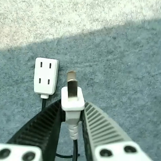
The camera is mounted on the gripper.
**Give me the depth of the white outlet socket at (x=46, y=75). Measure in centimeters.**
Looks like 20.4 cm.

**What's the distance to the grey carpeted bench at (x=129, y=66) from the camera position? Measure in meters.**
Depth: 0.236 m.

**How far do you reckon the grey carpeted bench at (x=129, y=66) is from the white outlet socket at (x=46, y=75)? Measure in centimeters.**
That's roughly 12.7 cm.

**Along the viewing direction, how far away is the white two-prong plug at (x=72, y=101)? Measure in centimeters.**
Its depth is about 11.4 cm.

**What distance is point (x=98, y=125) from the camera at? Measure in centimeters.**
9.4 cm, roughly.

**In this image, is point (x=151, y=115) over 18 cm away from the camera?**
Yes.

